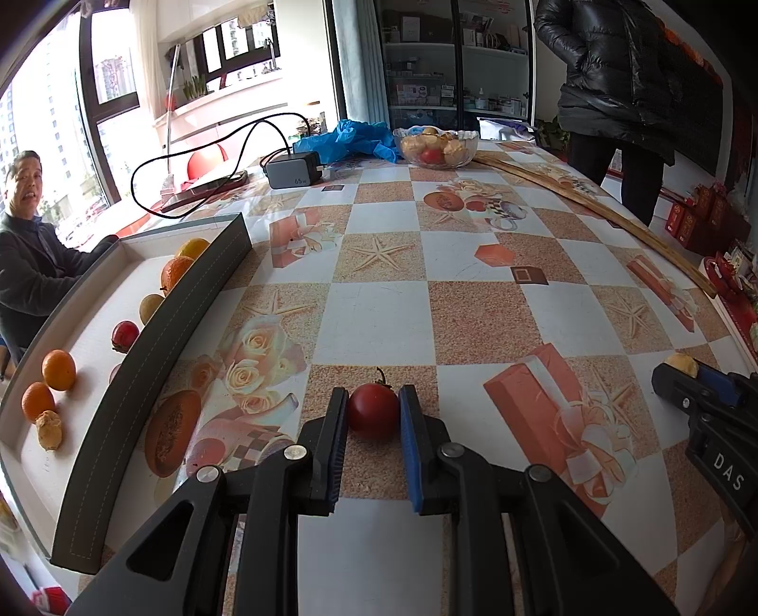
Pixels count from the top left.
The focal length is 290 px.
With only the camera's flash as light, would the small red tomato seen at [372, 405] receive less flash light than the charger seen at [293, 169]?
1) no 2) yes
1
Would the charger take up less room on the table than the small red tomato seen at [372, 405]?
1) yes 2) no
2
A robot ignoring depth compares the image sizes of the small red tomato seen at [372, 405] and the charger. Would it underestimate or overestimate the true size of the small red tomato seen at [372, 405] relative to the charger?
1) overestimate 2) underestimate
1
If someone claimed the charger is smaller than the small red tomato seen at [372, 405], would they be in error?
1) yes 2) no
1
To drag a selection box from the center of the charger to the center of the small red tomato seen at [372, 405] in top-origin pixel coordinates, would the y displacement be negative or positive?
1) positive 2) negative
1
